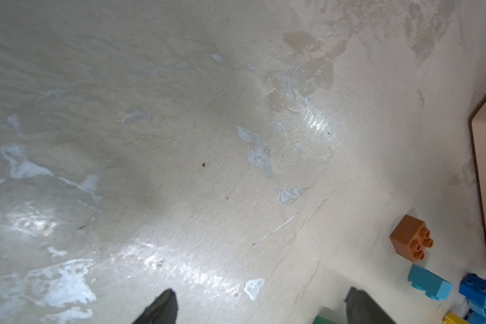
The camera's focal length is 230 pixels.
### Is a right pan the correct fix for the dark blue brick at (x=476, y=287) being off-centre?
Yes.

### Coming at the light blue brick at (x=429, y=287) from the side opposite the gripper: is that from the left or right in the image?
Right.

